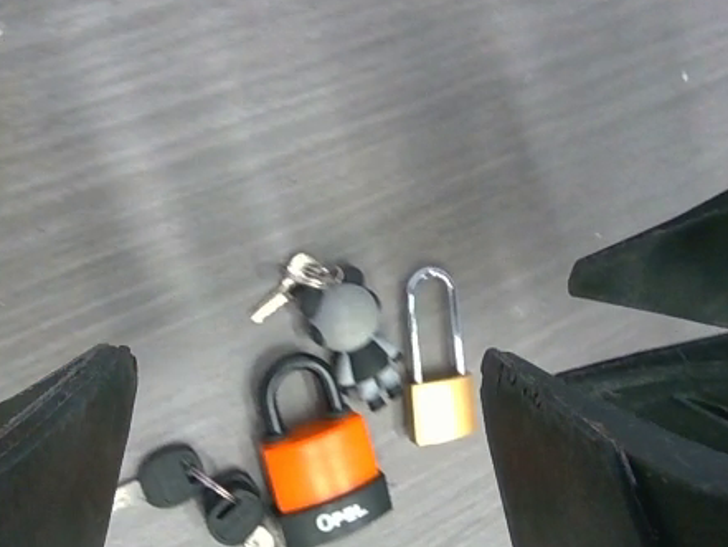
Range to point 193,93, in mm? approximately 233 millimetres
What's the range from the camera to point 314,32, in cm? approximately 24.9 centimetres
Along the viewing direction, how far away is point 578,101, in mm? approximately 303 millimetres
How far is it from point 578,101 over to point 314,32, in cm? approximately 13.0 centimetres
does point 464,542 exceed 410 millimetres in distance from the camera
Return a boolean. false
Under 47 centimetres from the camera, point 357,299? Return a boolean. true
